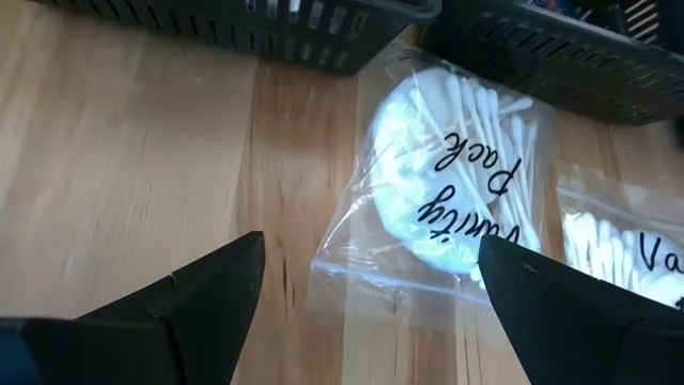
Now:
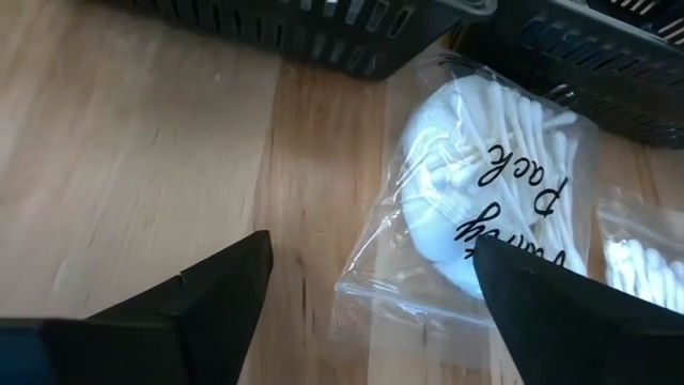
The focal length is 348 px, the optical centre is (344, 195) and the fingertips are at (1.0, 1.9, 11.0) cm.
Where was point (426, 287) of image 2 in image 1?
[395, 262]
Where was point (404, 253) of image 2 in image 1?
[374, 233]
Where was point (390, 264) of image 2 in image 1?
[361, 243]
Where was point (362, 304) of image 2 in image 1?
[337, 279]
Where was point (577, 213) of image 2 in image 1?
[534, 191]
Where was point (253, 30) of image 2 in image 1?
[229, 37]
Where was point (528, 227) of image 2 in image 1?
[485, 206]
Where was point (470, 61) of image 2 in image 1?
[430, 56]
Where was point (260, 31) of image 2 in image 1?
[234, 38]
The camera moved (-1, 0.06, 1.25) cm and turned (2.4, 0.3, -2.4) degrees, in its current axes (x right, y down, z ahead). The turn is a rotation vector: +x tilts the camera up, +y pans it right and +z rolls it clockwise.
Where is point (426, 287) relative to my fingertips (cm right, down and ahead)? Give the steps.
Same point in image 1: (395, 262)
Lens distortion: small
Without the rotation = (395, 262) rotated by (-2.4, -0.3, 2.4) degrees = (390, 279)
Disparity in x = 390 − 426 = -36 px
Pixels from centre = 390 − 344 = 46 px
Depth = (focal length × move right − pixels from centre × move ahead) ÷ disparity = (348 × (-1) − 46 × 1.25) ÷ (-36) = (-348 − 57.5) ÷ (-36) = -405.5 ÷ (-36) = 11.3 cm
Right of the camera = (x − centre x) × depth ÷ focal length = (426 − 344) × 11.3 ÷ 348 = 2.7 cm
Down from the camera = (y − centre y) × depth ÷ focal length = (287 − 195) × 11.3 ÷ 348 = 3.0 cm
Offset = (right, down, depth) − fingertips = (2.7, 3.0, 11.3) − (1.0, 1.9, 11.0) = (1.7, 1.1, 0.3) cm
Between the fingers? maybe
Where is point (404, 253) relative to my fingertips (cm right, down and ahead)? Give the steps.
Same point in image 1: (374, 233)
Lens distortion: small
Without the rotation = (374, 233) rotated by (-2.4, -0.3, 2.4) degrees = (370, 249)
Disparity in x = 370 − 404 = -34 px
Pixels from centre = 370 − 344 = 26 px
Depth = (focal length × move right − pixels from centre × move ahead) ÷ disparity = (348 × (-1) − 26 × 1.25) ÷ (-34) = (-348 − 32.5) ÷ (-34) = -380.5 ÷ (-34) = 11.2 cm
Right of the camera = (x − centre x) × depth ÷ focal length = (404 − 344) × 11.2 ÷ 348 = 1.9 cm
Down from the camera = (y − centre y) × depth ÷ focal length = (253 − 195) × 11.2 ÷ 348 = 1.9 cm
Offset = (right, down, depth) − fingertips = (1.9, 1.9, 11.2) − (1.0, 1.9, 11.0) = (0.9, 0.0, 0.2) cm
Between the fingers? yes
